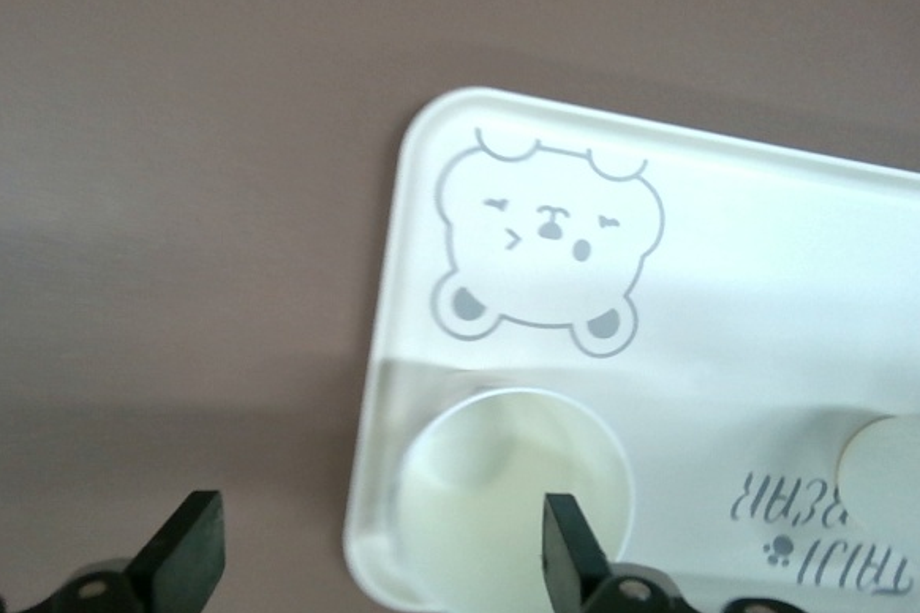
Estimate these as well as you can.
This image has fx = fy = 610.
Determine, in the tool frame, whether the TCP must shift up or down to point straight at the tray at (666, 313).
Up
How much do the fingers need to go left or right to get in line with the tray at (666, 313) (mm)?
Right by 120 mm
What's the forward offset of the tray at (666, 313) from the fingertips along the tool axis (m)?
0.114 m
